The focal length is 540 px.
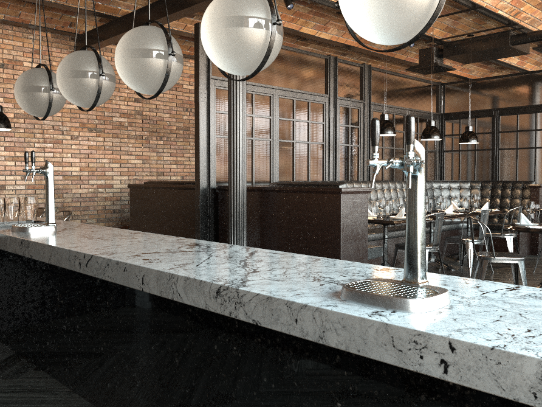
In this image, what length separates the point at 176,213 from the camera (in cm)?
726

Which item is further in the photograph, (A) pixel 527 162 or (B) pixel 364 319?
(A) pixel 527 162

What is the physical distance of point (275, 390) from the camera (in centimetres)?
191

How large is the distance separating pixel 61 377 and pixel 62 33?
6608 millimetres

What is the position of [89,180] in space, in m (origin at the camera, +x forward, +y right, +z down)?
(9.07, -3.03, -0.38)

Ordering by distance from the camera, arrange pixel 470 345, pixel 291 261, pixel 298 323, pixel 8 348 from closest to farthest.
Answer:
pixel 470 345, pixel 298 323, pixel 291 261, pixel 8 348

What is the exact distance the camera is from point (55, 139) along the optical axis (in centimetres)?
868

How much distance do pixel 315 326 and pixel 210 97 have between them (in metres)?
5.39

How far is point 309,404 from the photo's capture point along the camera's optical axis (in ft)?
5.88

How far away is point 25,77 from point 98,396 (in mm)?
2151

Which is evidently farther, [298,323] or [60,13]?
[60,13]

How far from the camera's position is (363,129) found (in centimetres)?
866

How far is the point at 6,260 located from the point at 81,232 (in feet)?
2.86

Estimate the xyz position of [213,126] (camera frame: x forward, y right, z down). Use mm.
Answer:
(6627, -703, -940)

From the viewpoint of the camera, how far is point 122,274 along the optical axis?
2.30 metres

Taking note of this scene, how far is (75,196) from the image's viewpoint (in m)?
8.92

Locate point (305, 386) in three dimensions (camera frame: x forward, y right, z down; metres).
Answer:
(1.80, 0.12, 0.61)

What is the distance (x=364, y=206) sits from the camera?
5414 millimetres

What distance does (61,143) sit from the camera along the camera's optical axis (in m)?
8.76

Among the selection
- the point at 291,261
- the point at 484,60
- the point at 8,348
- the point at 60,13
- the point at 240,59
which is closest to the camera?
the point at 240,59

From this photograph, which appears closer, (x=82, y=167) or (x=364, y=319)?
(x=364, y=319)

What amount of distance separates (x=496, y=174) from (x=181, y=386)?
336 inches

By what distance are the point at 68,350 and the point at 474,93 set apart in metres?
8.72
